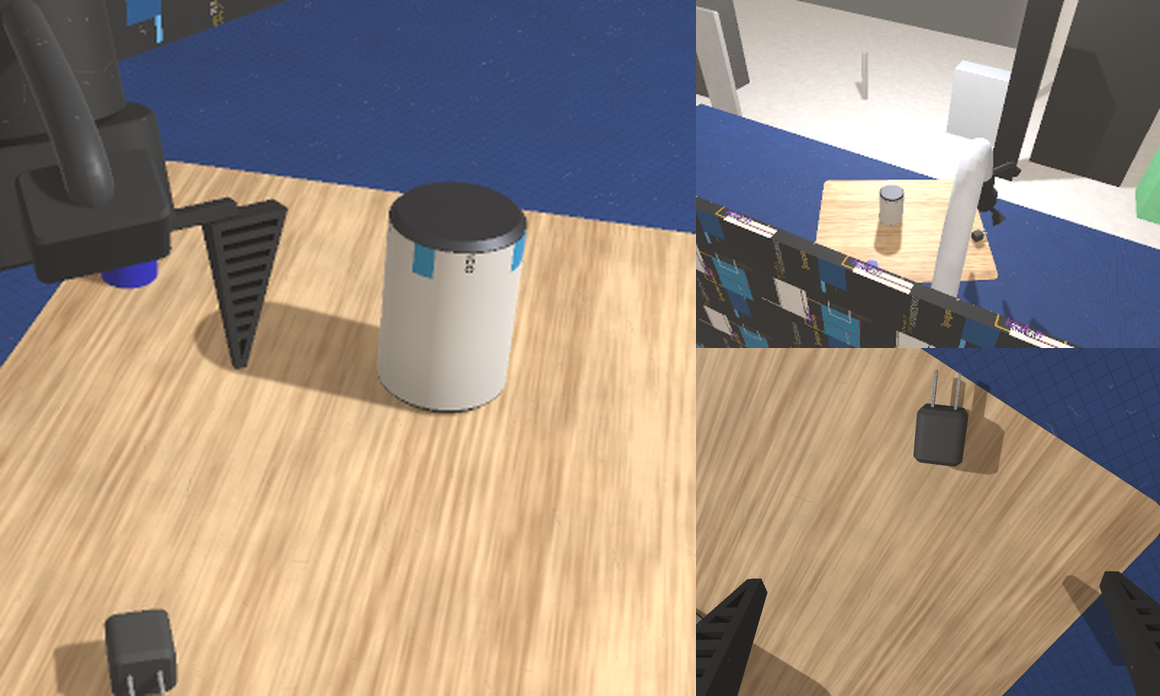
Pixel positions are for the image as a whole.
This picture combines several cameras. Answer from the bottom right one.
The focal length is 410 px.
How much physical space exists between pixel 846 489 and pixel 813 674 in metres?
0.167

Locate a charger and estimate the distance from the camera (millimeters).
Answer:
(940, 431), 219 millimeters

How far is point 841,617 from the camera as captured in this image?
309 millimetres

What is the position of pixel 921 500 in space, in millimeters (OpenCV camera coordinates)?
(-4, -13, 264)

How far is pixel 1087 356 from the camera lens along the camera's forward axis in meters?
0.222

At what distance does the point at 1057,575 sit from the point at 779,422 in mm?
205

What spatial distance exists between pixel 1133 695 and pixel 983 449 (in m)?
0.224

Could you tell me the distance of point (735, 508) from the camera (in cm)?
28.1

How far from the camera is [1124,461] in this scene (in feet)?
0.794

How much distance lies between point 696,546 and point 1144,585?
31.4cm

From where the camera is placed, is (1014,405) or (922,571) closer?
(1014,405)

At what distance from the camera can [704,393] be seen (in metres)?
0.251

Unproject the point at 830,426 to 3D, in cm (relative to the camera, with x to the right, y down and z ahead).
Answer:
(-6.0, -5.9, 25.1)

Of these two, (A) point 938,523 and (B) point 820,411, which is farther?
(A) point 938,523

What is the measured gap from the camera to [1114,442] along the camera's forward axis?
0.782 feet

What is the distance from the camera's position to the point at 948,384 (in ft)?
0.767

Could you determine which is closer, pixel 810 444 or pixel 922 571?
pixel 810 444

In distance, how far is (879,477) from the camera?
0.261 meters
